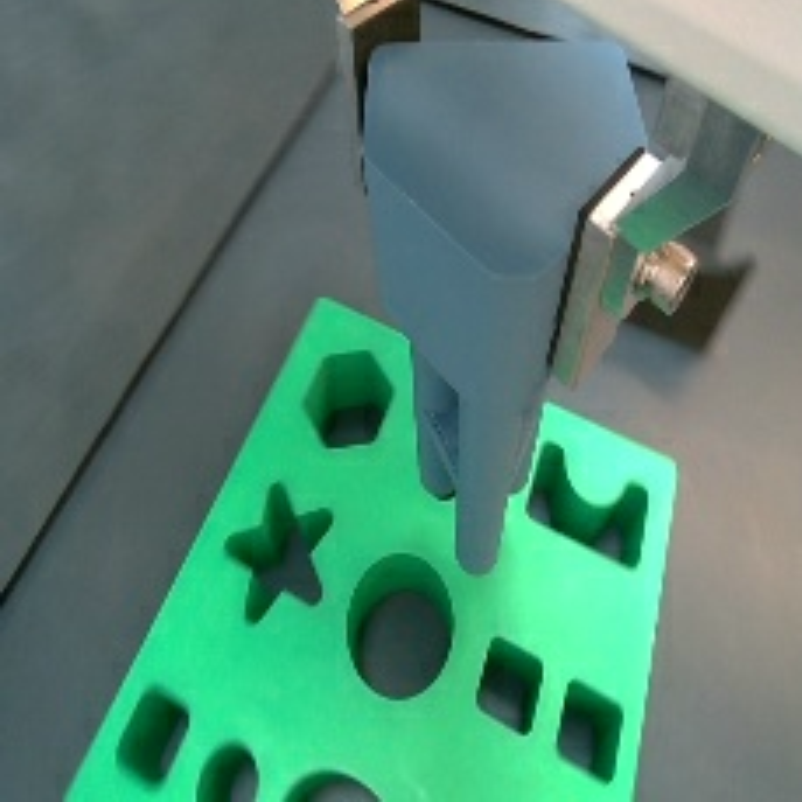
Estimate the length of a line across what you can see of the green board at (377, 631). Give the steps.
Real span ≈ 22.8 cm
Opposite edges: (195, 546), (636, 752)
Span in the image = √((636 - 195)² + (752 - 546)²) = 487 px
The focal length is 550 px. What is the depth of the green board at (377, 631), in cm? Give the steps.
Depth = focal length × real span / span in the image = 550 × 22.8 / 487 = 25.7 cm
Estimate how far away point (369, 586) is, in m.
0.294
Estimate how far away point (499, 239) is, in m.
0.121
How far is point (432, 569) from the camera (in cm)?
28.5
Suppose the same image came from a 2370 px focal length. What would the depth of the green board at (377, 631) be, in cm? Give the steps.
Depth = focal length × real span / span in the image = 2370 × 22.8 / 487 = 111.0 cm
